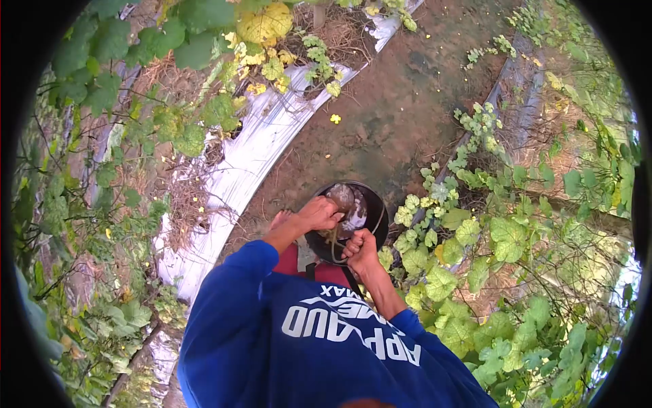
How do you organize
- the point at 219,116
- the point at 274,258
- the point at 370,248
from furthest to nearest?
the point at 219,116 > the point at 370,248 > the point at 274,258

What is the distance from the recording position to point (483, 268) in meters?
0.731

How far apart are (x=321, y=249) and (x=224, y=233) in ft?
2.344

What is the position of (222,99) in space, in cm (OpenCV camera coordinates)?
(-43.1, -45.0, 65.6)

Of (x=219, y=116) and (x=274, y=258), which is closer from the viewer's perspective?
(x=274, y=258)

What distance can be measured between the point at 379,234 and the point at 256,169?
747 millimetres

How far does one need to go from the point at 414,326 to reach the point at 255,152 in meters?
1.054

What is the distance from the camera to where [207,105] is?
64.8 centimetres

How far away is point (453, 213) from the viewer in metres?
1.106

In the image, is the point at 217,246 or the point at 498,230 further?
the point at 217,246

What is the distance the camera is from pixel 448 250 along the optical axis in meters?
0.934

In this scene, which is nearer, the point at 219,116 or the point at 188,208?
the point at 219,116

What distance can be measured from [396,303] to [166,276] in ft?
5.015

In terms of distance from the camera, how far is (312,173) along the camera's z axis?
1217mm

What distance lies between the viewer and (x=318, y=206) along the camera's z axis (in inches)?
22.03

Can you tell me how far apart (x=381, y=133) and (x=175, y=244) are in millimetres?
1512

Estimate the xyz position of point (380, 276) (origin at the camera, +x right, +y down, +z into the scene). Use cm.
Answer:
(11.7, 14.8, 46.2)

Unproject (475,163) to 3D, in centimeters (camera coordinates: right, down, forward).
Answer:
(97.6, -33.3, 113.3)

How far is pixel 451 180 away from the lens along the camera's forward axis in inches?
43.28

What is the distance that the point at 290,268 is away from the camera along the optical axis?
608mm

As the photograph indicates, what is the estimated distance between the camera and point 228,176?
103.6cm

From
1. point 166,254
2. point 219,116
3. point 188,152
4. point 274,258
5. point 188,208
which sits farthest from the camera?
point 166,254

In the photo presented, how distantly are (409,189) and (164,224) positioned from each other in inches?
64.28
